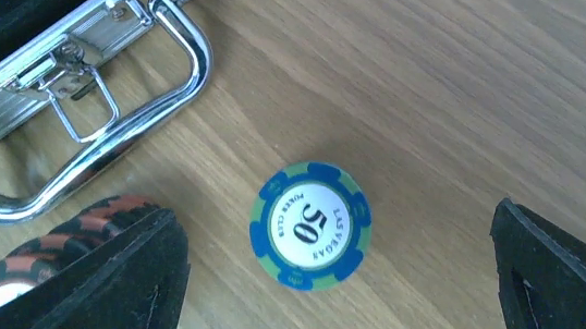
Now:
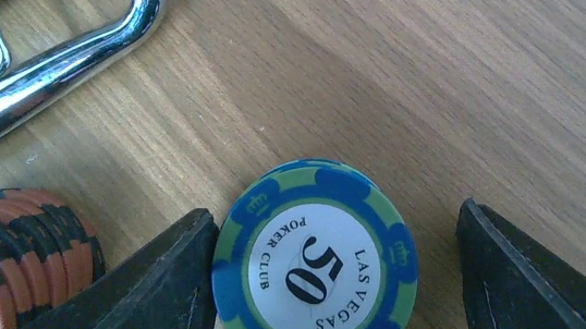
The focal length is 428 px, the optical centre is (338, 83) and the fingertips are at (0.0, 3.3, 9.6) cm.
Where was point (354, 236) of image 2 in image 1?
[332, 202]
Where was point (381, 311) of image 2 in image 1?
[351, 244]
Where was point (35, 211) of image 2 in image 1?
[129, 210]
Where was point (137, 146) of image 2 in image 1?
[197, 164]
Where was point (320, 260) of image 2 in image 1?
[313, 217]
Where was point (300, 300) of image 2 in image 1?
[302, 241]
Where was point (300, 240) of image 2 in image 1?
[301, 206]
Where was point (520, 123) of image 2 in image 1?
[440, 129]
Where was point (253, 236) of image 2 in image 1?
[272, 206]
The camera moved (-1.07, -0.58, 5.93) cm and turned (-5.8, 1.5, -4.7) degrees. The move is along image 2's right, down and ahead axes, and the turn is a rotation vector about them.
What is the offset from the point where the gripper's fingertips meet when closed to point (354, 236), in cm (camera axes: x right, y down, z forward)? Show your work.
Match in image 1: (332, 202)
Lens distortion: small
Corrected for the turn = (332, 202) rotated by (5.8, -1.5, 4.7) degrees = (313, 155)
Parallax in y = 155 - 236 = -81 px
Pixels from centre = 155 - 83 = 72 px
Depth = (focal length * move down - pixels from centre * move ahead) / parallax = (428 * (-0.58) - 72 * 5.93) / (-81) = (-248.24 - 426.96) / (-81) = -675.2 / (-81) = 8.3 cm
Right of the camera = (x - centre x) * depth / focal length = (354 - 338) * 8.3 / 428 = 0.3 cm
Down from the camera = (y - centre y) * depth / focal length = (236 - 83) * 8.3 / 428 = 3.0 cm
Offset = (right, down, depth) - fingertips = (0.3, 3.0, 8.3) - (0.0, 3.3, 9.6) = (0.3, -0.3, -1.3) cm
Would closing now pinch that exact spot? yes
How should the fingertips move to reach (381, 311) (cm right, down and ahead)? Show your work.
Match in image 1: (351, 244)
Lens distortion: small
Corrected for the turn = (351, 244) rotated by (5.8, -1.5, 4.7) degrees = (328, 196)
Parallax in y = 196 - 311 = -115 px
Pixels from centre = 196 - 83 = 113 px
Depth = (focal length * move down - pixels from centre * move ahead) / parallax = (428 * (-0.58) - 113 * 5.93) / (-115) = (-248.24 - 670.09) / (-115) = -918.33 / (-115) = 8.0 cm
Right of the camera = (x - centre x) * depth / focal length = (381 - 338) * 8.0 / 428 = 0.8 cm
Down from the camera = (y - centre y) * depth / focal length = (311 - 83) * 8.0 / 428 = 4.3 cm
Offset = (right, down, depth) - fingertips = (0.8, 4.3, 8.0) - (0.0, 3.3, 9.6) = (0.8, 1.0, -1.6) cm
Would closing now pinch that exact spot? yes
